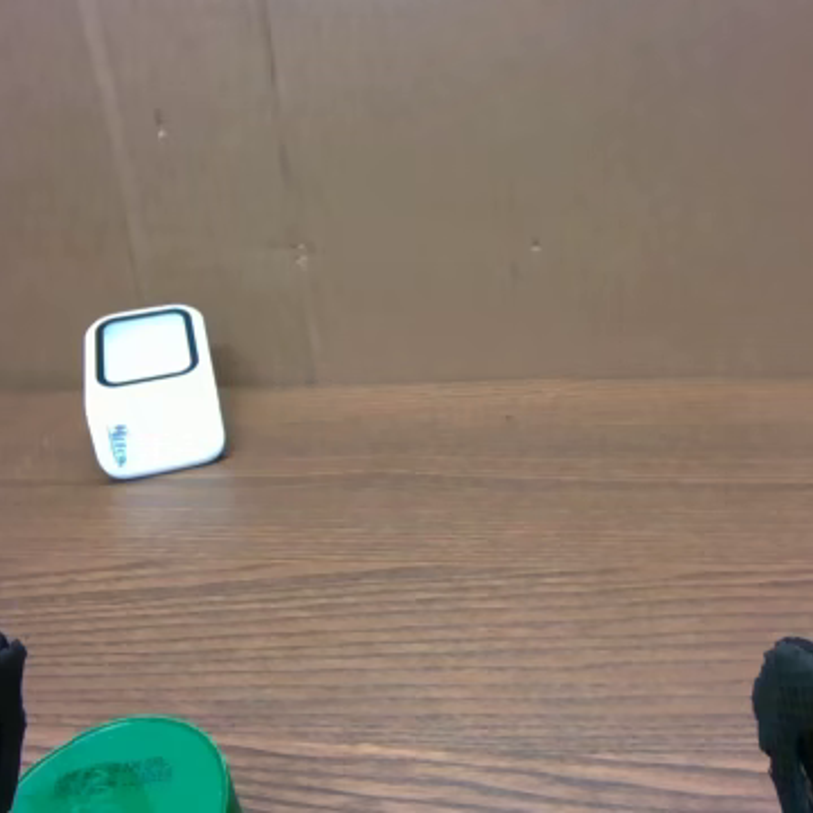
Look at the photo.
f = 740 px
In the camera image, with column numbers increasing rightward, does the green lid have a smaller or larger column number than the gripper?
Smaller.

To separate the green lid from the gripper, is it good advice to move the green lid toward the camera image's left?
Yes.

